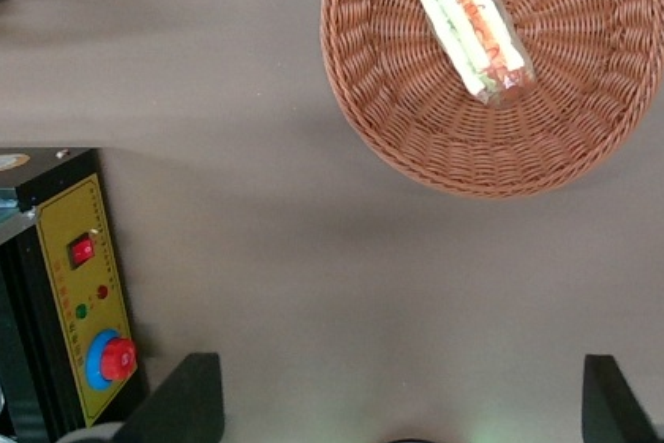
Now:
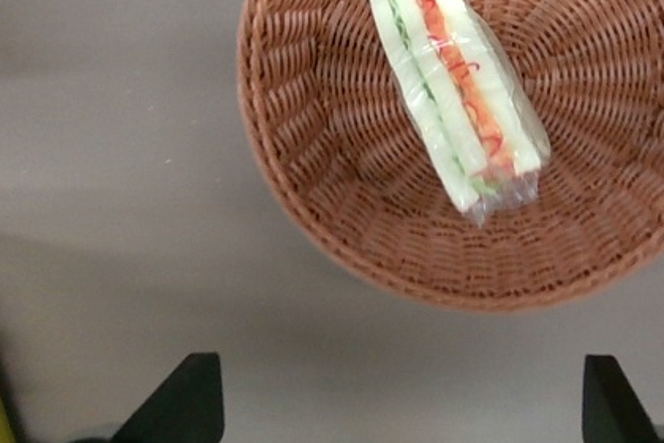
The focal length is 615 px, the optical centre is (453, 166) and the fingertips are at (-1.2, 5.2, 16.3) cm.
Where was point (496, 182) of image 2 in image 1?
[496, 76]
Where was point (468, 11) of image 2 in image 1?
out of view
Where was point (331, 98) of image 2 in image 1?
[380, 44]
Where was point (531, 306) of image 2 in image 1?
[523, 193]
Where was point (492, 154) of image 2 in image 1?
[493, 58]
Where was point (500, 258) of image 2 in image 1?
[500, 162]
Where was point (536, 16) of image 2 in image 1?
out of view
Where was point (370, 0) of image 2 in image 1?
out of view
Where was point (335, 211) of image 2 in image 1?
[383, 123]
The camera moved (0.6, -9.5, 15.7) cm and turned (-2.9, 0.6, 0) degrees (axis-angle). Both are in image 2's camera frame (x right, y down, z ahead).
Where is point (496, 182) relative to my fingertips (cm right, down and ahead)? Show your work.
Match in image 1: (496, 76)
Lens distortion: small
Corrected for the turn = (496, 76) rotated by (2.9, -0.6, 0) degrees = (490, 44)
Parallax in y = 44 - 182 = -138 px
Pixels from centre = 44 - 166 = -122 px
Depth = (focal length × move down - pixels from centre × move ahead) / parallax = (615 × (-9.5) - (-122) × 15.7) / (-138) = (-5842.5 - (-1915.4)) / (-138) = -3927.1 / (-138) = 28.5 cm
Right of the camera = (x - centre x) × depth / focal length = (496 - 453) × 28.5 / 615 = 2.0 cm
Down from the camera = (y - centre y) × depth / focal length = (182 - 166) × 28.5 / 615 = 0.7 cm
Offset = (right, down, depth) - fingertips = (2.0, 0.7, 28.5) - (-1.2, 5.2, 16.3) = (3.2, -4.5, 12.2) cm
Would closing now pinch that exact spot? no
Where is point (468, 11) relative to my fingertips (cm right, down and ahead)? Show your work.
Match in image 1: out of view, so can't triangulate
Depth ≈ 31.4 cm
Right of the camera = (x - centre x) × depth / focal length = (468 - 453) × 31.4 / 615 = 0.8 cm
Down from the camera = (y - centre y) × depth / focal length = (11 - 166) × 31.4 / 615 = -7.9 cm
Offset = (right, down, depth) - fingertips = (0.8, -7.9, 31.4) - (-1.2, 5.2, 16.3) = (2.0, -13.1, 15.1) cm
Would closing now pinch that exact spot? no
